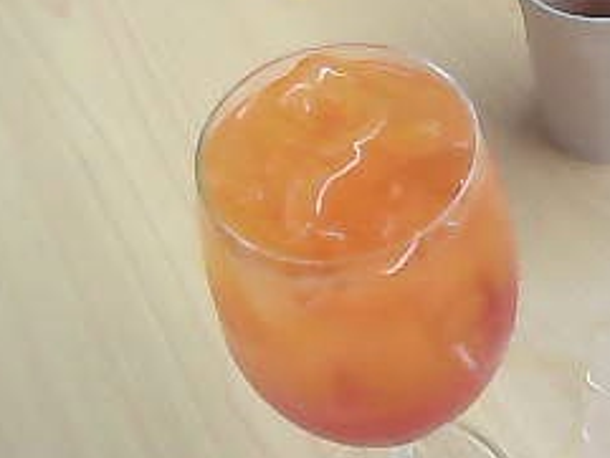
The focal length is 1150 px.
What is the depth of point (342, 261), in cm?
23.8
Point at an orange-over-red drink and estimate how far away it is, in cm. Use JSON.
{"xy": [358, 234], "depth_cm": 24.3}
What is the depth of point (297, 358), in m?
0.26
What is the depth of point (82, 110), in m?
0.57
